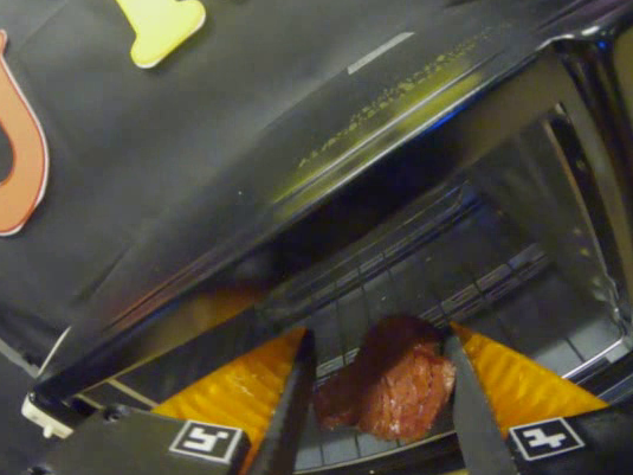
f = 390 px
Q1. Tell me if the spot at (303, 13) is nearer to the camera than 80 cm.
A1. Yes.

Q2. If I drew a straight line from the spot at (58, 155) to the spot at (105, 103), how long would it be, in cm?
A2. 12.3 cm.

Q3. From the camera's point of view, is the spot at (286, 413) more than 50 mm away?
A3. Yes.

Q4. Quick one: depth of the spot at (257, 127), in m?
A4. 0.451 m.

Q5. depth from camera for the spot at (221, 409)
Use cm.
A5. 10.1 cm.

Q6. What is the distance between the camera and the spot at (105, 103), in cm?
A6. 42.8 cm.

